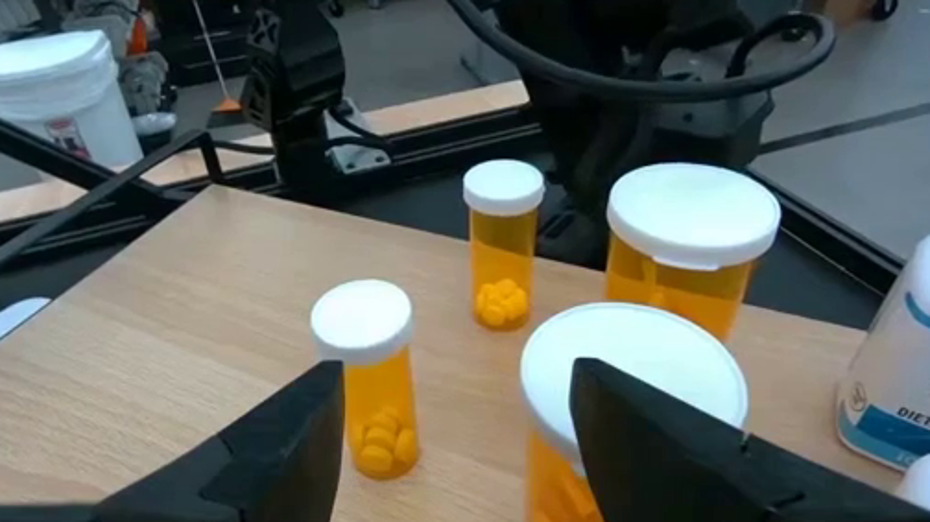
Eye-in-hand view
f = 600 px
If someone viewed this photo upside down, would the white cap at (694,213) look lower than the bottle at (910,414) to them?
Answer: yes
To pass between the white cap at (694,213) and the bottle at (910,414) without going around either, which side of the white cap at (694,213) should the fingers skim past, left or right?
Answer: right
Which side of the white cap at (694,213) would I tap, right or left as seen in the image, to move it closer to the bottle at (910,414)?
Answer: left
